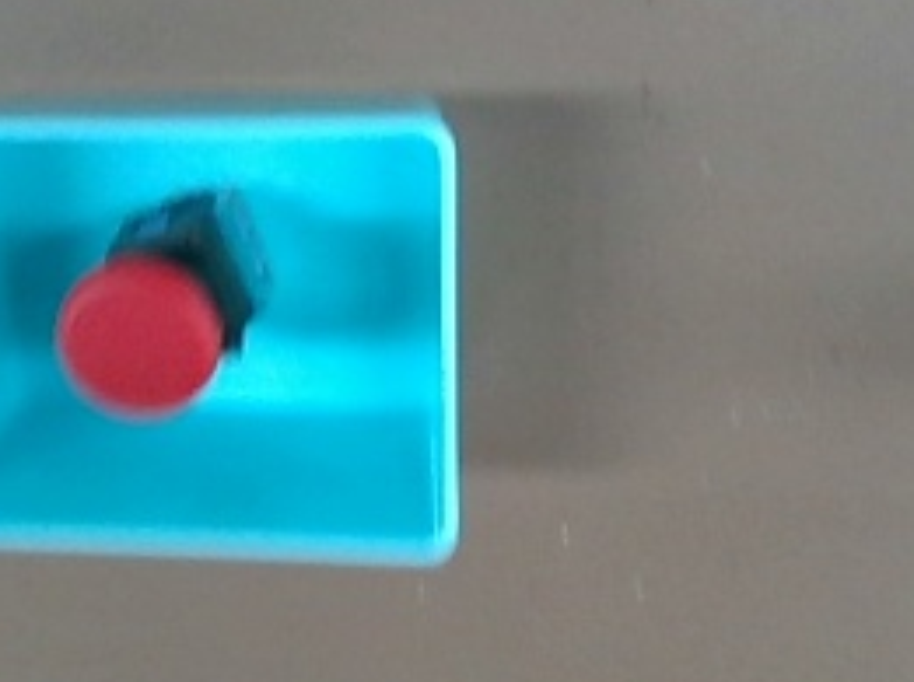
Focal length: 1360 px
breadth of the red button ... 3.7 cm
